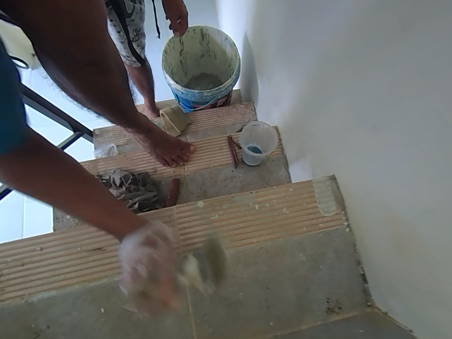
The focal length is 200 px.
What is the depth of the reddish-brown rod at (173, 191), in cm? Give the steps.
Opposite edges: (177, 178), (170, 206)
True size: about 8.6 cm
Size in the image = sqrt((177 - 170)^2 + (206 - 178)^2) = 29 px
Depth = focal length * true size / size in the image = 200 * 8.6 / 29 = 59.3 cm
